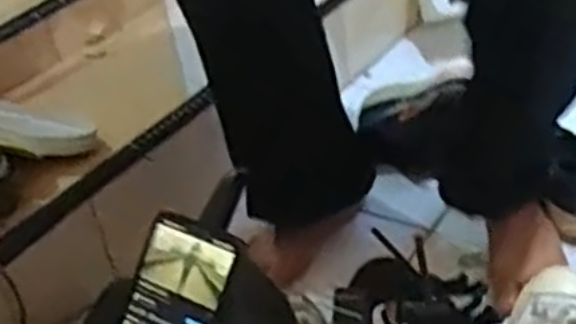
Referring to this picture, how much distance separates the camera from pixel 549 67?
0.920 m

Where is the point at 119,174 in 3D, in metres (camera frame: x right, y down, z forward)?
(-0.199, 0.015, 1.073)

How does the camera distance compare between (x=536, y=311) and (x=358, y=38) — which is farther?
(x=358, y=38)

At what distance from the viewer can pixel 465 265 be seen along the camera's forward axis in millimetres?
1056

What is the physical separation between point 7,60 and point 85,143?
0.255m

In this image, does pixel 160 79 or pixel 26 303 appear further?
pixel 160 79

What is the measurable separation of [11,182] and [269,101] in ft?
0.988

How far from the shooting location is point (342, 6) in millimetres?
1414

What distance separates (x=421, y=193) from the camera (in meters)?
1.151

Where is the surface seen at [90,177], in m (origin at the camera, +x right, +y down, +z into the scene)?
(-0.229, 0.018, 1.053)

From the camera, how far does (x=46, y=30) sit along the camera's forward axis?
1303mm

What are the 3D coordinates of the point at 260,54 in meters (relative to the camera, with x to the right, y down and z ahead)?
(-0.030, -0.119, 0.984)

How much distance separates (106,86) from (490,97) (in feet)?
2.110

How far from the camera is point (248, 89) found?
0.999 meters

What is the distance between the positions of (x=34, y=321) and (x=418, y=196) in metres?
0.494

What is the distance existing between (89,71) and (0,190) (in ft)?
1.285

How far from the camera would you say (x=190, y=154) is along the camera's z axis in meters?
1.119

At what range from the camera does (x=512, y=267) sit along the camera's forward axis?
101.8 centimetres

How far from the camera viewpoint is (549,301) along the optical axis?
0.931 metres

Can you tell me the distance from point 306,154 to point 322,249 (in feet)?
0.427
